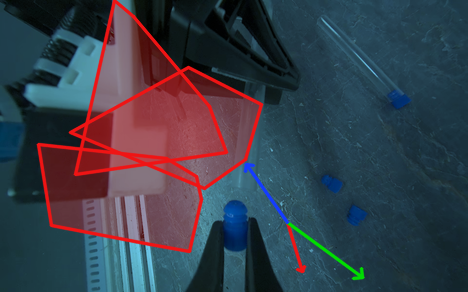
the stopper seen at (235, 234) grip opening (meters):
0.014
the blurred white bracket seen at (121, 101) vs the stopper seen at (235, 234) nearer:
blurred white bracket
